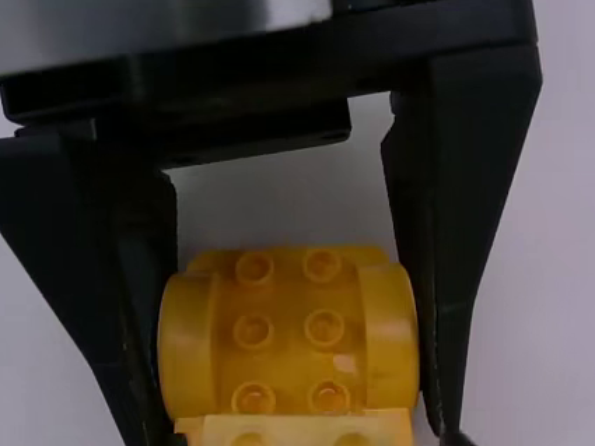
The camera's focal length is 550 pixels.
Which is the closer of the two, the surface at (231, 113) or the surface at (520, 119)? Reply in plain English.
the surface at (520, 119)

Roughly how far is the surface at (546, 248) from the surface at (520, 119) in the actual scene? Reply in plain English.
Around 3.3 in, point to point.

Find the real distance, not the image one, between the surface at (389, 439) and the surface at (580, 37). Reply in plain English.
I'd say 7.4 in.

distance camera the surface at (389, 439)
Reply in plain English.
3.7 in, roughly.

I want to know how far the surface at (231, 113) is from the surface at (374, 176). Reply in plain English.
2.9 in or so.

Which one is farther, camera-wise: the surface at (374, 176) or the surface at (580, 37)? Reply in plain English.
That would be the surface at (580, 37).

